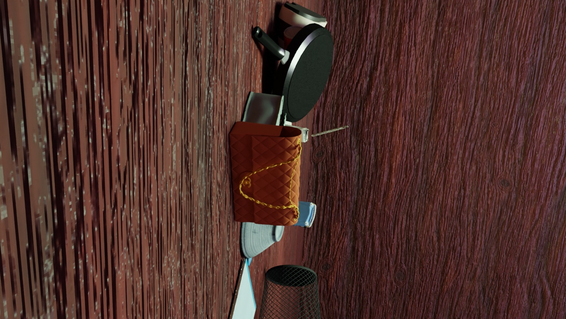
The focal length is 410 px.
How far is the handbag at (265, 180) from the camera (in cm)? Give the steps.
Edges: (265, 124), (265, 224)
Physical span ≈ 16.3 cm
Span in pixels = 224 - 124 = 100 px
Distance = focal length · physical span / span in pixels = 410 · 16.3 / 100 = 66.8 cm
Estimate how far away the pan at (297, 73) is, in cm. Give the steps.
Edges: (301, 28), (301, 119)
Physical span ≈ 19.1 cm
Span in pixels = 119 - 28 = 91 px
Distance = focal length · physical span / span in pixels = 410 · 19.1 / 91 = 86.1 cm
